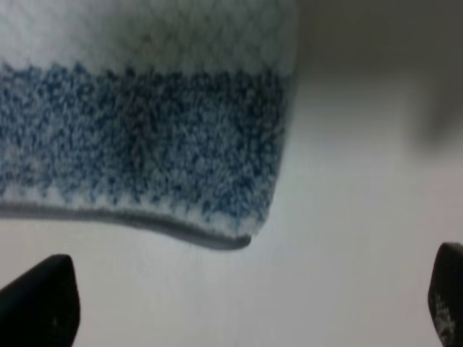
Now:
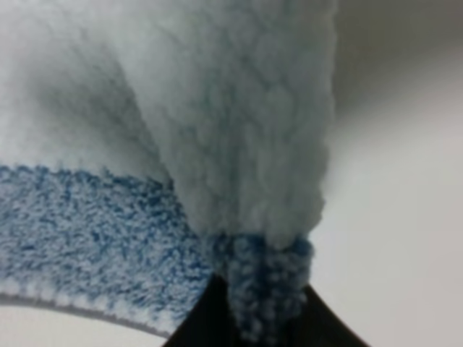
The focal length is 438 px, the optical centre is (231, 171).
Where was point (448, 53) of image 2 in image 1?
out of view
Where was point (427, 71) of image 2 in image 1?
out of view
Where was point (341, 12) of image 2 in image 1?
out of view
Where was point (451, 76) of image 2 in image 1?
out of view
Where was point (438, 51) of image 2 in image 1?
out of view
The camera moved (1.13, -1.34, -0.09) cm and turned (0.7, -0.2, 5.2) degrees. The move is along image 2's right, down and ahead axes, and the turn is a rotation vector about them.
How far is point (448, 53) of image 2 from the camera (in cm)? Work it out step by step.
Match in image 1: out of view, so can't triangulate
Estimated depth ≈ 14.7 cm
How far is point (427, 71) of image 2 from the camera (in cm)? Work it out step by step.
Match in image 1: out of view, so can't triangulate
Estimated depth ≈ 14.9 cm
